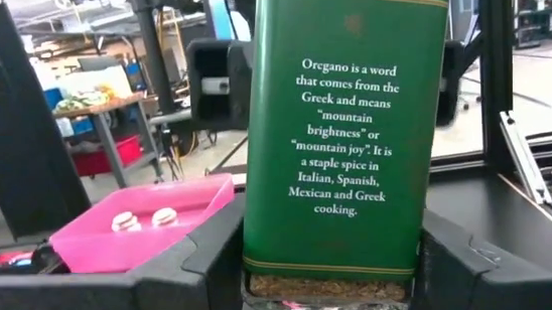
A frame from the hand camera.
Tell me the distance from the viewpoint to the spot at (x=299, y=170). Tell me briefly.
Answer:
The spot at (x=299, y=170) is at a depth of 7.5 cm.
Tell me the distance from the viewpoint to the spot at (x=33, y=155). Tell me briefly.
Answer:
The spot at (x=33, y=155) is at a depth of 254.7 cm.
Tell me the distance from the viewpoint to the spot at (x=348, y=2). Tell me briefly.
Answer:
The spot at (x=348, y=2) is at a depth of 6.8 cm.
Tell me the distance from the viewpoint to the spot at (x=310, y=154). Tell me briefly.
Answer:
The spot at (x=310, y=154) is at a depth of 7.4 cm.
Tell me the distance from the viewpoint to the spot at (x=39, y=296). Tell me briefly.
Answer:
The spot at (x=39, y=296) is at a depth of 3.7 cm.
